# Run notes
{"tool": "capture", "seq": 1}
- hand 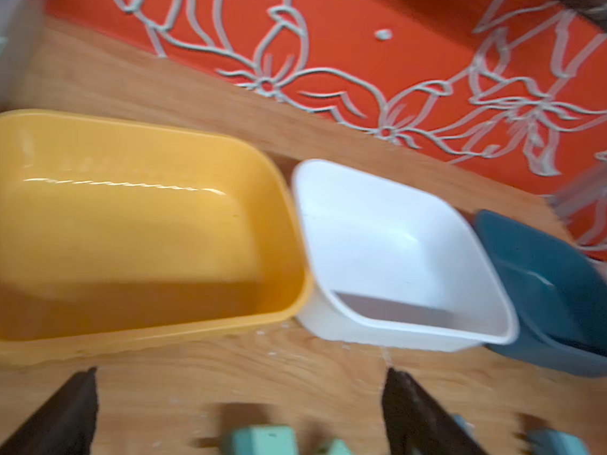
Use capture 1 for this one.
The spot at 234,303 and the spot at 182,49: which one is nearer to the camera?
spot at 234,303
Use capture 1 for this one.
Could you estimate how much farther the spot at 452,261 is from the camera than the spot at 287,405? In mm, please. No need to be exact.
172
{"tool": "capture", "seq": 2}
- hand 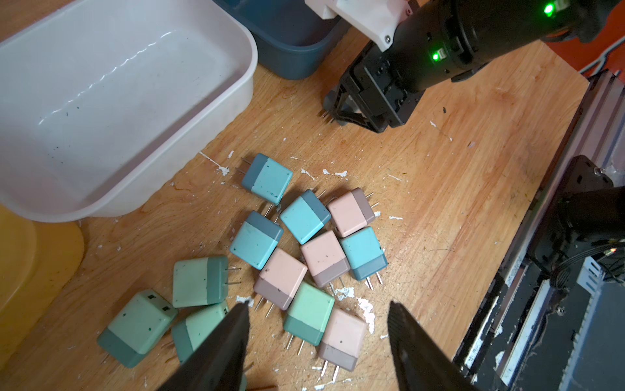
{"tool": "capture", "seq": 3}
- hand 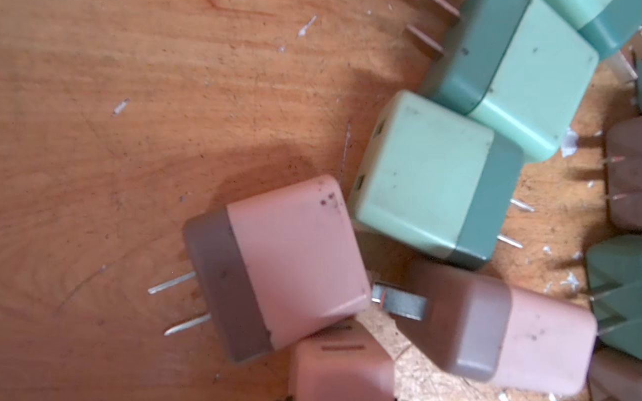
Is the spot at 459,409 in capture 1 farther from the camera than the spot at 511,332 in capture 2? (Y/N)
Y
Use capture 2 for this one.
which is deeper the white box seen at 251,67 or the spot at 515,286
spot at 515,286
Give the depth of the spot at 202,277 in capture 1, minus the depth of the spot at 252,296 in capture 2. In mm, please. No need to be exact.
71
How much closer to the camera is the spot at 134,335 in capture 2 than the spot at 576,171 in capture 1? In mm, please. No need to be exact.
618
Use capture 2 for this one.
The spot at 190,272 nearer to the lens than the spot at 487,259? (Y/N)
Y
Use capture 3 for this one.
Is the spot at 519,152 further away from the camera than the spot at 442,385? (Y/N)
N
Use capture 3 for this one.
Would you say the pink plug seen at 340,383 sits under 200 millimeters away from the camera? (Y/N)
Y
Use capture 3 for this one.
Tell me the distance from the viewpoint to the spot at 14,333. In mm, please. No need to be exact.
90
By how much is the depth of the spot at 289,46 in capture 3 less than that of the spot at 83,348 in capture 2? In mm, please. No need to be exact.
109
